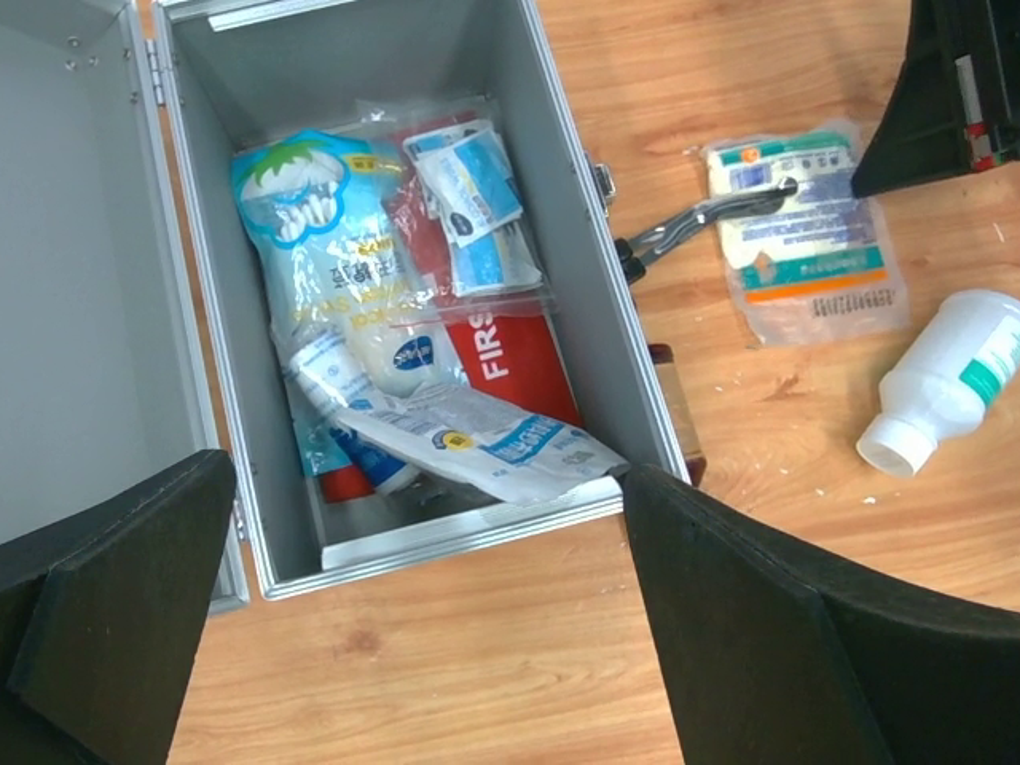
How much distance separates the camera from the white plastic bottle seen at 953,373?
roughly 329 mm
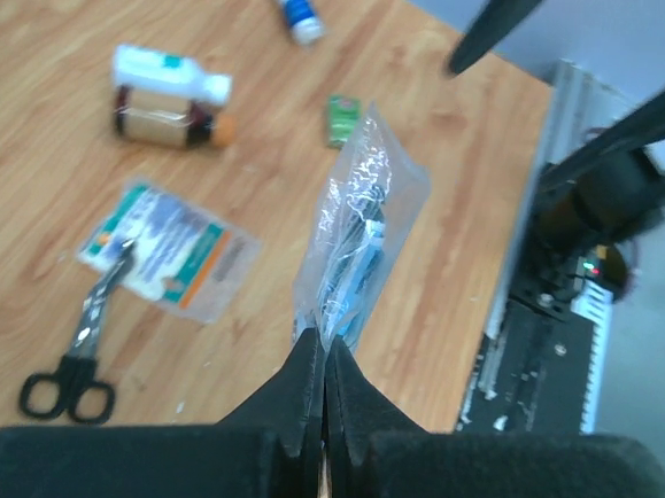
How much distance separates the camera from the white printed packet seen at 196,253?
roughly 418 mm
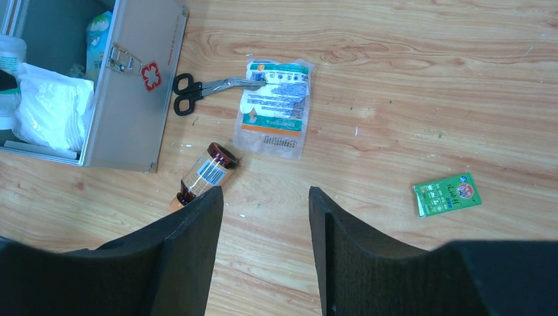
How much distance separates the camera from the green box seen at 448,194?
roughly 290 mm
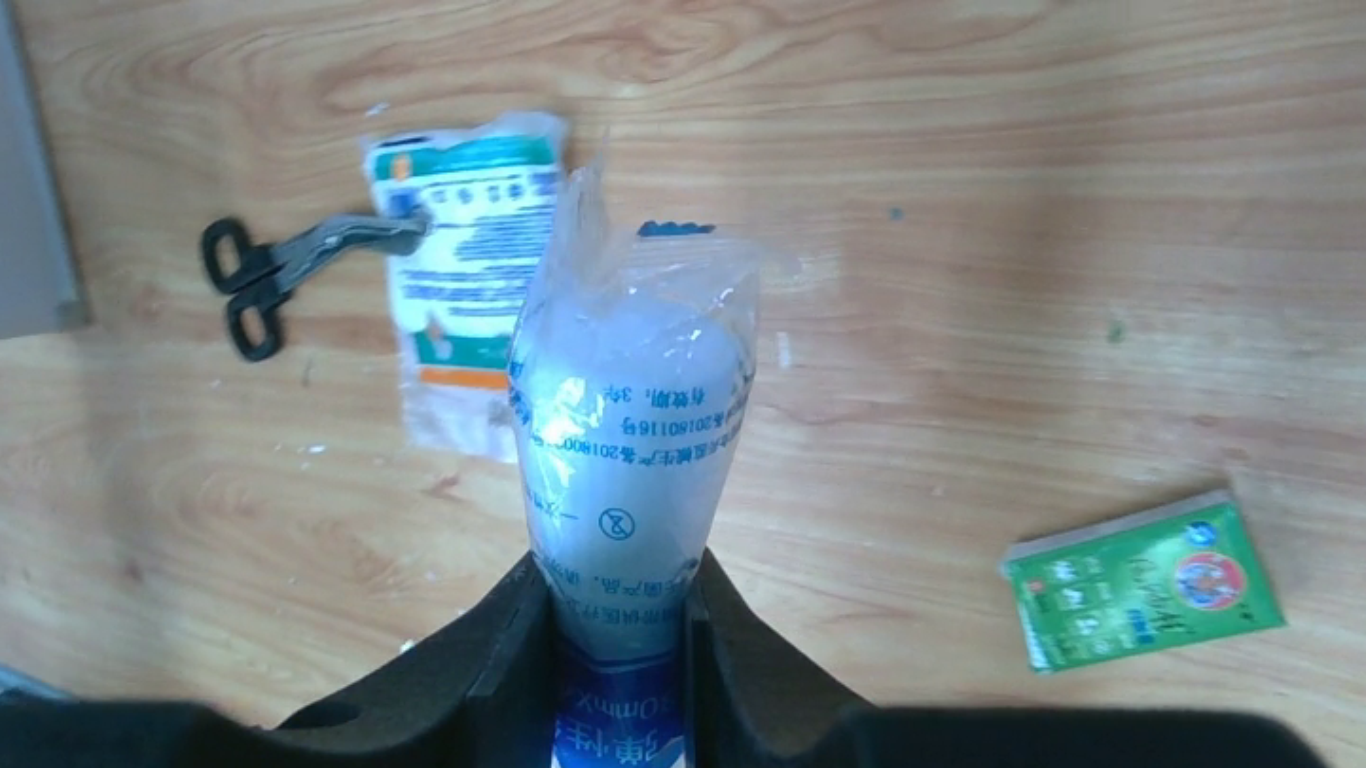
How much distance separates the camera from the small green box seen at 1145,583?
roughly 208 mm
